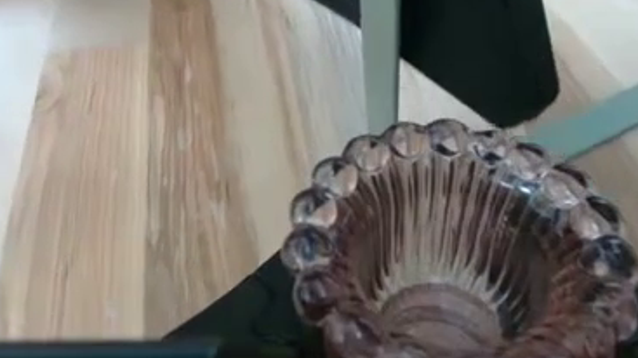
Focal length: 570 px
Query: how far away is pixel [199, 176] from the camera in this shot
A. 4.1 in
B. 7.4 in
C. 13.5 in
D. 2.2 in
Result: B
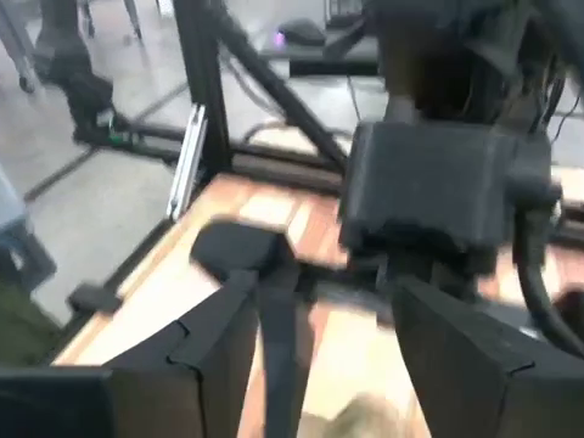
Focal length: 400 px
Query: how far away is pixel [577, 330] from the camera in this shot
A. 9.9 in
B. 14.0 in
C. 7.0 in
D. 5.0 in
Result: D
